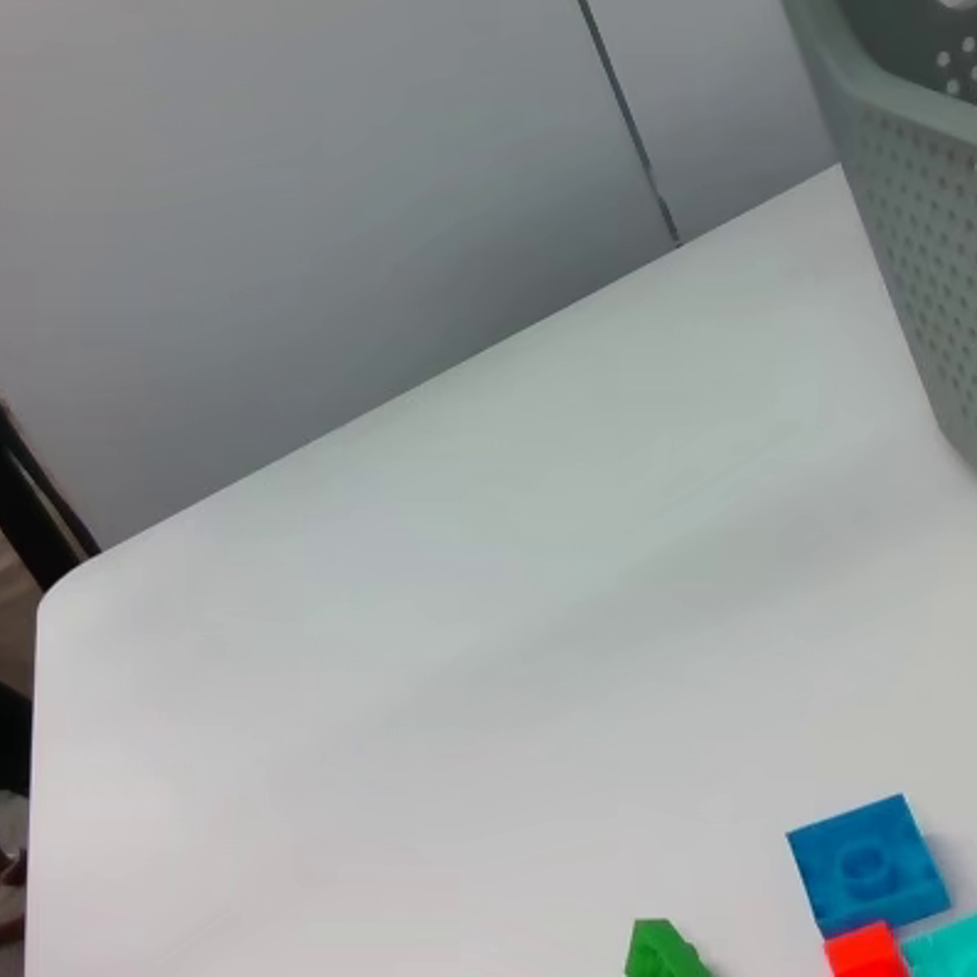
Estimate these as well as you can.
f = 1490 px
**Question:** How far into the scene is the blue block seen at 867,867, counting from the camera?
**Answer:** It's 371 mm away.

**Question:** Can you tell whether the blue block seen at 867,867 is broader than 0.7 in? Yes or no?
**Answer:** Yes

